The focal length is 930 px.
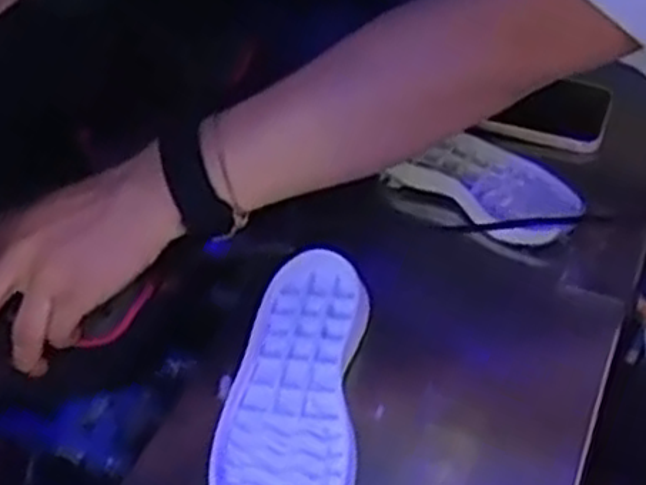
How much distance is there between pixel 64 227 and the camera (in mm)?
528

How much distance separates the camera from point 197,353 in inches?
25.81

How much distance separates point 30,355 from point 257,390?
0.132 metres

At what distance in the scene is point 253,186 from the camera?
544 mm

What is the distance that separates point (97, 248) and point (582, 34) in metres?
0.300

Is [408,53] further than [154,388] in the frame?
No

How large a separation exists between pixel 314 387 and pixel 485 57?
221 mm

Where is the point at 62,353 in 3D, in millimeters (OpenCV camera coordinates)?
(-157, 66, 589)

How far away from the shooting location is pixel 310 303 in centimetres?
61.5

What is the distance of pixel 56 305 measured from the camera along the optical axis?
1.786 feet

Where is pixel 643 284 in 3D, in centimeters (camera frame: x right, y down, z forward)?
(21.6, 2.9, 60.7)

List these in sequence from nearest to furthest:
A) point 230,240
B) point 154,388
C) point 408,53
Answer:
point 408,53
point 230,240
point 154,388

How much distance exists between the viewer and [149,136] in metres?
0.812

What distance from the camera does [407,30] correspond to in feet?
1.652

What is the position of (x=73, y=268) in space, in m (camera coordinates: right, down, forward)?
(-0.137, 0.014, 0.534)

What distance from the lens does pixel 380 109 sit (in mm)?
528

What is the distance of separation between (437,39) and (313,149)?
0.316ft

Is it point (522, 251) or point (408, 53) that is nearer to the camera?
point (408, 53)

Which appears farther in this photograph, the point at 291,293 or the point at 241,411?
the point at 291,293

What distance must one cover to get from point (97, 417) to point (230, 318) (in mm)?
112

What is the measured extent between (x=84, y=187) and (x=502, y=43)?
252 millimetres

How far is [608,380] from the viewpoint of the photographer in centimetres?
63.5

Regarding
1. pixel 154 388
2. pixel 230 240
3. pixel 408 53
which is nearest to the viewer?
pixel 408 53
